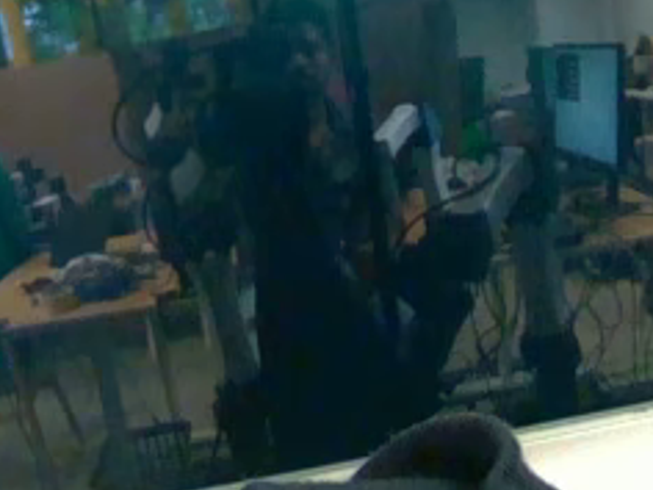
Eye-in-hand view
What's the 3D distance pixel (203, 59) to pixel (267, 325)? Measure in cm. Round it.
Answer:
15 centimetres
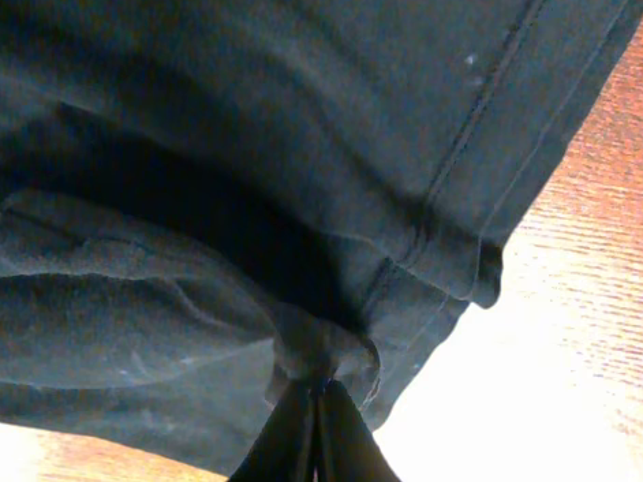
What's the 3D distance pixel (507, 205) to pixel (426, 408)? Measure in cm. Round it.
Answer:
9 centimetres
